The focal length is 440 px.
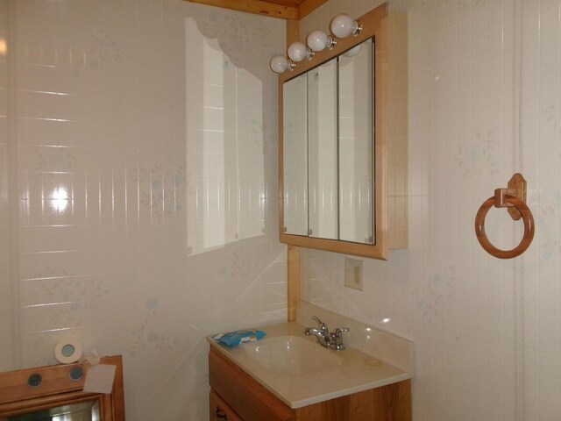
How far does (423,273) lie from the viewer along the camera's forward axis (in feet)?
4.82

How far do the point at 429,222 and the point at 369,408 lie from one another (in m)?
0.64

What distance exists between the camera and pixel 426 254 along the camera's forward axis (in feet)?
4.78

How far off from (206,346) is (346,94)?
4.08 ft

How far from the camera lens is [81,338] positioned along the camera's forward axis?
1.76 meters

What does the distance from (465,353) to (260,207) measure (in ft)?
3.66

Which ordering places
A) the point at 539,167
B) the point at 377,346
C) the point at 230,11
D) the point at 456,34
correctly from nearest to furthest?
the point at 539,167 < the point at 456,34 < the point at 377,346 < the point at 230,11

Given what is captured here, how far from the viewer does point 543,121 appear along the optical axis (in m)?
1.10

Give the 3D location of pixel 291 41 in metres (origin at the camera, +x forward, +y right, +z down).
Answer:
(2.14, 0.05, -0.81)

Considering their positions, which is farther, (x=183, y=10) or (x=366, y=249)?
(x=183, y=10)

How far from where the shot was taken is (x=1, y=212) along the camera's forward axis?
1635 mm

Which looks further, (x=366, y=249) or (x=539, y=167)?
(x=366, y=249)

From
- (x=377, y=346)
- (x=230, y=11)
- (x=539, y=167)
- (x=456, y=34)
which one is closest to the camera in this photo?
(x=539, y=167)

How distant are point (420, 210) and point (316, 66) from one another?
73 cm

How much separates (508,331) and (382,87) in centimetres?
81

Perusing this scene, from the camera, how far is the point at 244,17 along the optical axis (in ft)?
6.76

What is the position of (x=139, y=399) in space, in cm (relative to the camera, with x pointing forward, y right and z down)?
(187, -59, 79)

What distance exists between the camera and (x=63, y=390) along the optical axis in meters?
1.64

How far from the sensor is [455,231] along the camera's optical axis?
1353 millimetres

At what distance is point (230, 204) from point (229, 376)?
74cm

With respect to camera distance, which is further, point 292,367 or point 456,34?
point 292,367

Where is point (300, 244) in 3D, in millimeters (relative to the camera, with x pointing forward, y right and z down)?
(1910, 85, 145)

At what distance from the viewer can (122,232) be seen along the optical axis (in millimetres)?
1833
